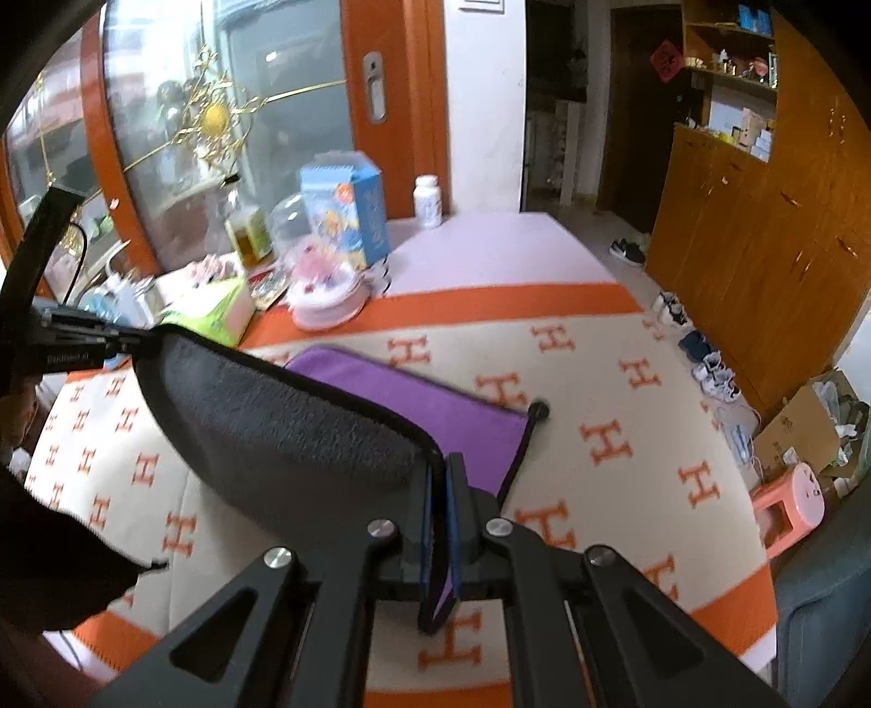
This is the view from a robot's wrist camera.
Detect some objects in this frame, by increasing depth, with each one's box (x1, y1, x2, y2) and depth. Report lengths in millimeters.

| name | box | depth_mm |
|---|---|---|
| green tissue pack | [162, 278, 255, 347] | 373 |
| blue cardboard box | [299, 151, 390, 270] | 434 |
| white pill bottle | [413, 175, 442, 229] | 573 |
| shoe | [691, 351, 723, 383] | 1238 |
| wooden cabinet | [646, 126, 715, 290] | 1327 |
| shoe | [678, 329, 715, 364] | 1358 |
| shoe | [659, 301, 693, 329] | 1483 |
| shoe | [651, 291, 679, 315] | 1556 |
| shoe | [609, 239, 646, 267] | 1968 |

